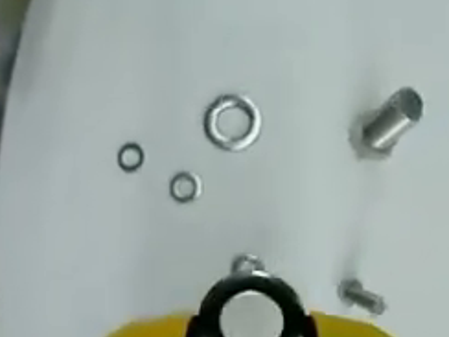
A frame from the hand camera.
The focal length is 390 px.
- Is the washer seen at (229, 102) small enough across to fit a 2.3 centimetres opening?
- No.
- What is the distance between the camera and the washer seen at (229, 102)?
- 9.9 inches.
